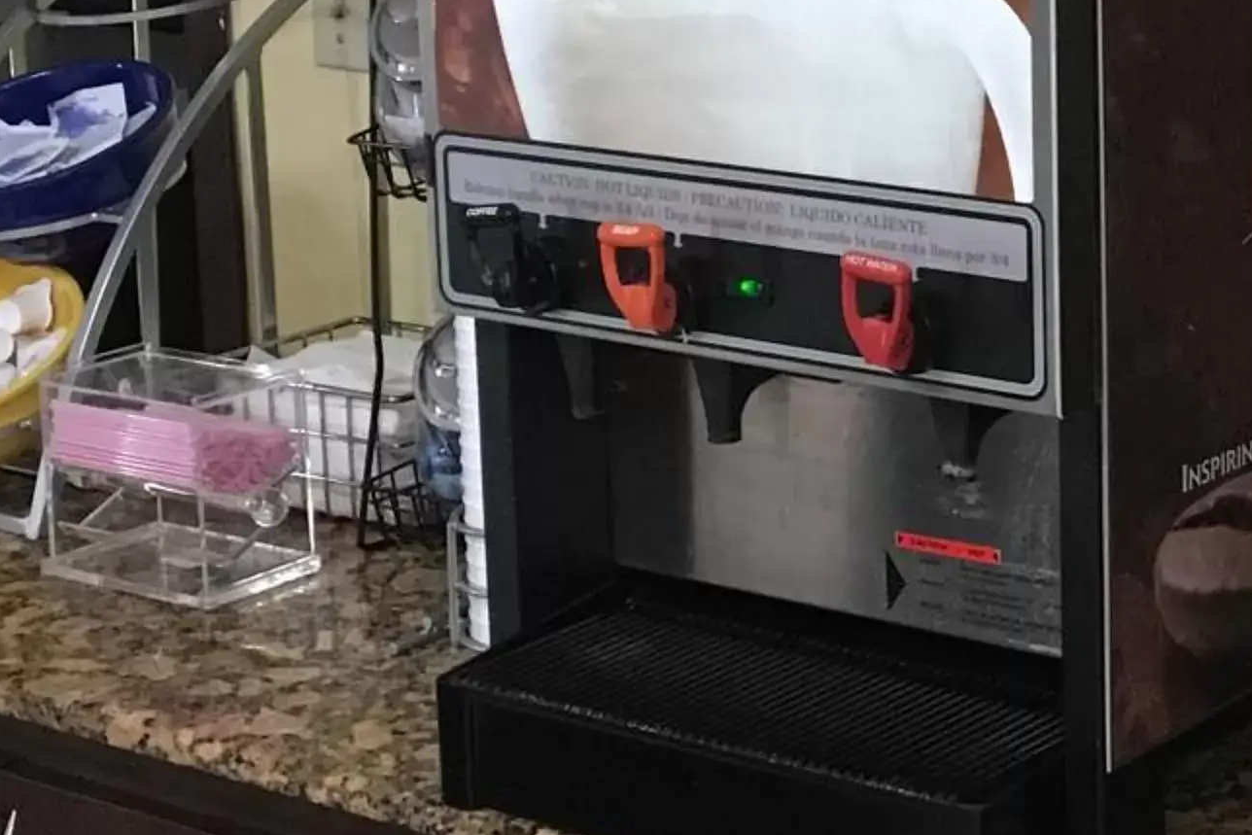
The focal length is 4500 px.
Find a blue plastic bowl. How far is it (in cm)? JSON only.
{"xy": [42, 193], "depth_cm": 262.9}
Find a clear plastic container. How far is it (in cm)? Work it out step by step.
Location: (179, 479)
Opposite edges: (48, 412), (319, 552)
Span in the image = sqrt((319 - 48)^2 + (552 - 412)^2) = 305 px
Actual span: about 17.0 cm
Distance = focal length * actual span / span in the image = 4500 * 17.0 / 305 = 250.8 cm
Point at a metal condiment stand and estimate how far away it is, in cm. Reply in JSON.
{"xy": [135, 240], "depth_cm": 263.1}
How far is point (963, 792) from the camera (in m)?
2.059
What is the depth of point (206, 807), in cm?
229.4
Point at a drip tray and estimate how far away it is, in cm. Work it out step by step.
Location: (780, 753)
Opposite edges: (441, 689), (1060, 806)
Span in the image = sqrt((1060 - 441)^2 + (806 - 689)^2) = 630 px
Actual span: about 29.8 cm
Distance = focal length * actual span / span in the image = 4500 * 29.8 / 630 = 212.9 cm
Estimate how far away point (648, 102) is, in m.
2.114
